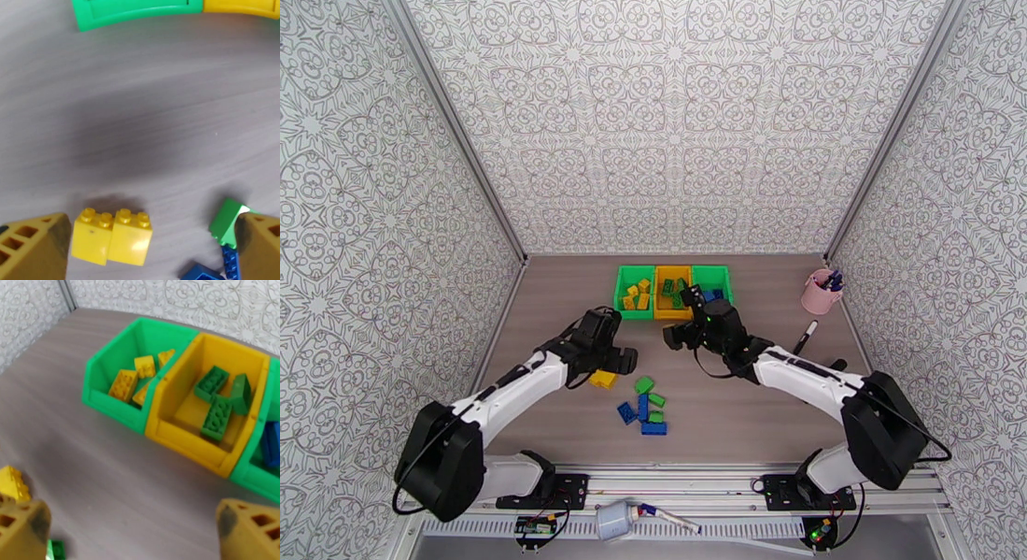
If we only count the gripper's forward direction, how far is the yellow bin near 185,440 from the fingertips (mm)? 136mm
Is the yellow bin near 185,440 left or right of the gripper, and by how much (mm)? 57mm right
